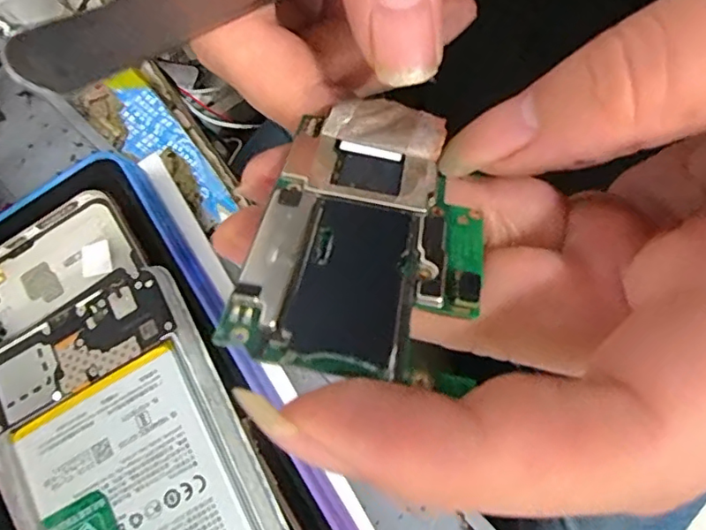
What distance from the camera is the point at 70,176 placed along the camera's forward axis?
7.91 inches

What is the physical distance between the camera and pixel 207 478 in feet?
0.537

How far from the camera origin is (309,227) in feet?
0.320

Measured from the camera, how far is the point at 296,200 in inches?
4.01

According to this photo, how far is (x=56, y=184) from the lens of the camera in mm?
200

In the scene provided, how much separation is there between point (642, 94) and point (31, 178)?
0.228m

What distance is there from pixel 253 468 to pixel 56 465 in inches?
2.46

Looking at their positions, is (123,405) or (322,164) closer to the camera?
(322,164)

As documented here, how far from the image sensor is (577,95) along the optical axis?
3.66 inches

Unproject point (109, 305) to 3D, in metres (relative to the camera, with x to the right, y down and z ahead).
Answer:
(-0.080, 0.013, 0.183)

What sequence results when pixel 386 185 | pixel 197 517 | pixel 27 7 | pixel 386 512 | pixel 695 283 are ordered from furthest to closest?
pixel 27 7 > pixel 386 512 > pixel 197 517 > pixel 386 185 > pixel 695 283

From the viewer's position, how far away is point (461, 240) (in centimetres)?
10.1

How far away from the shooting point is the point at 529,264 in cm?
9.7

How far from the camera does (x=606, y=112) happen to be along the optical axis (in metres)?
0.090

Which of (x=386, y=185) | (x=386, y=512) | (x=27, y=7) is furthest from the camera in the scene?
(x=27, y=7)

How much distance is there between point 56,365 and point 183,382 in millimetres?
44

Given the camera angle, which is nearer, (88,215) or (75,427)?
(75,427)

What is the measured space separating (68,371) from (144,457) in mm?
39

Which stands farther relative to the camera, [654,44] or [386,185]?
[386,185]

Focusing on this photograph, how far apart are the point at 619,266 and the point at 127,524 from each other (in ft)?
0.504

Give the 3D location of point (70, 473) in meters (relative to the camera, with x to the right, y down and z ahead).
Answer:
(-0.087, 0.064, 0.171)

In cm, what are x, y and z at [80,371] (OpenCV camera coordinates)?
(-8.7, 3.4, 17.9)

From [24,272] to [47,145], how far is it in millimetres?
61
